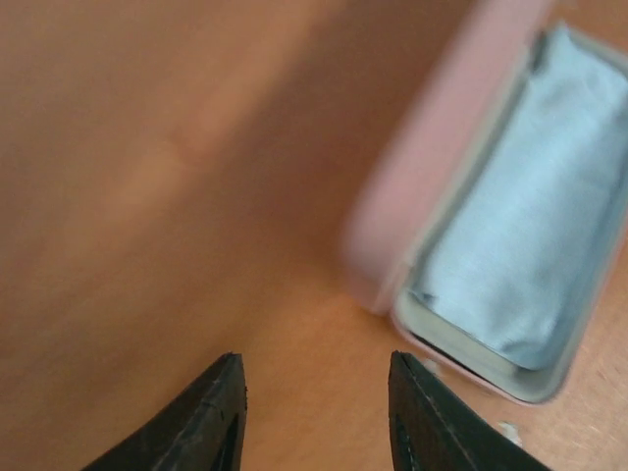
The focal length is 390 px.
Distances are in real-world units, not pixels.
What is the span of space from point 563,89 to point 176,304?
0.192 m

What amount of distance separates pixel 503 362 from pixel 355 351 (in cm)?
5.7

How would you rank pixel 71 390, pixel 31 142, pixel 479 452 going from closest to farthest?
pixel 479 452 < pixel 71 390 < pixel 31 142

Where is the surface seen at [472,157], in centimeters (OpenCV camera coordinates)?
(6.7, -3.3, 15.7)

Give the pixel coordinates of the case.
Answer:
(442, 157)

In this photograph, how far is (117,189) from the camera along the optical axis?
0.541 ft

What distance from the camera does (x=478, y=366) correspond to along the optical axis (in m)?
0.142

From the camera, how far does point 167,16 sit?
0.189m

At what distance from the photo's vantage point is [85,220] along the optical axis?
0.528ft

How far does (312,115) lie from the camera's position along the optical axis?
0.178 metres

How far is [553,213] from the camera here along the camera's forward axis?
16.2cm

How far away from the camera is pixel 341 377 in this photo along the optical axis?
0.488ft

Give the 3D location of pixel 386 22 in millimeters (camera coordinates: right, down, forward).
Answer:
(38, -109, 194)

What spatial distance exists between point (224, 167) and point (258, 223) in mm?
30

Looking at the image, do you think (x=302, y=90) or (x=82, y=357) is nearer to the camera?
(x=82, y=357)

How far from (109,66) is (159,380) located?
0.477 feet

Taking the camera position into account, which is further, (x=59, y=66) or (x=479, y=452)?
(x=59, y=66)

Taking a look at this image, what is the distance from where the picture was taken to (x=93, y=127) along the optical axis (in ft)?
0.564
